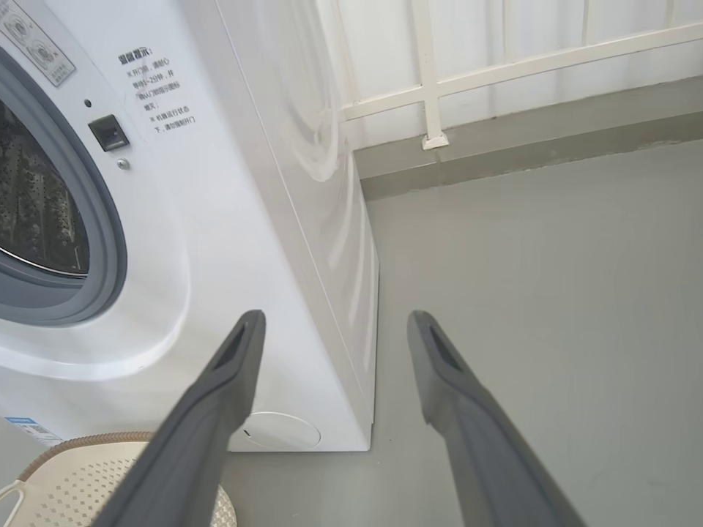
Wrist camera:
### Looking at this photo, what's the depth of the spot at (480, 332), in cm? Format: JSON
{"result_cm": 59.2}

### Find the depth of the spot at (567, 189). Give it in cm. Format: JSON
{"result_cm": 86.7}

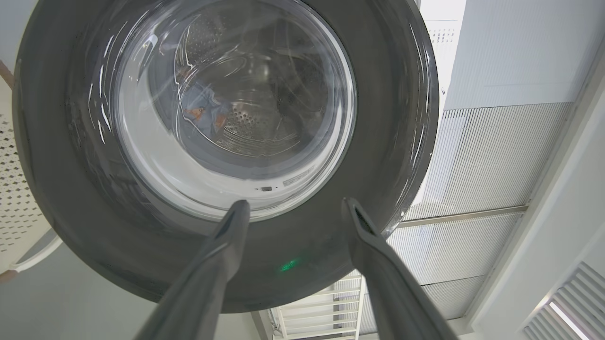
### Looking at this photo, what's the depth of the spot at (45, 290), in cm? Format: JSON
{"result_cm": 41.4}

